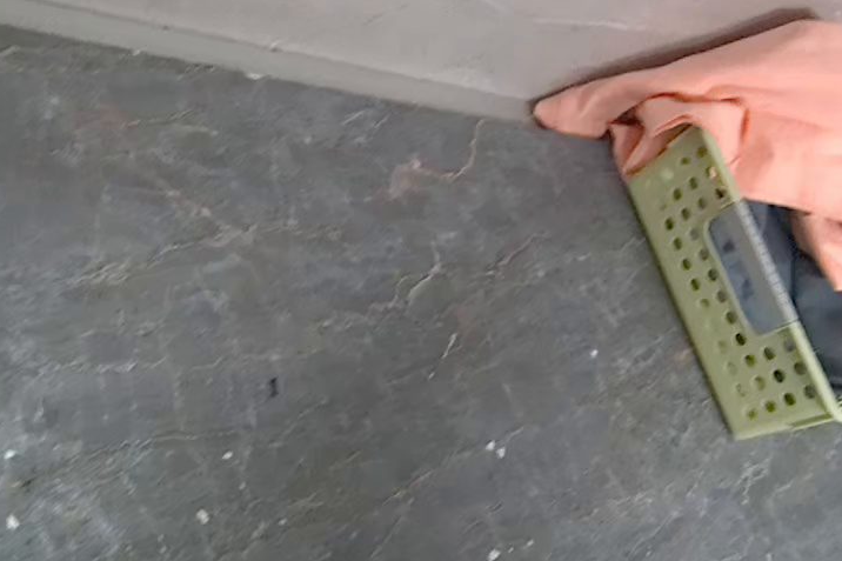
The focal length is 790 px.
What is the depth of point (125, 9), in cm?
43.3
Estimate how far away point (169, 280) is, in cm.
37.2
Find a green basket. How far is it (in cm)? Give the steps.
Location: (724, 281)
Edges: (632, 178), (832, 421)
Size in pixels = sqrt((832 - 632)^2 + (421 - 178)^2) = 315 px
True size ≈ 20.3 cm
Depth = focal length * true size / size in pixels = 790 * 20.3 / 315 = 50.9 cm
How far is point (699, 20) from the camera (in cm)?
56.4
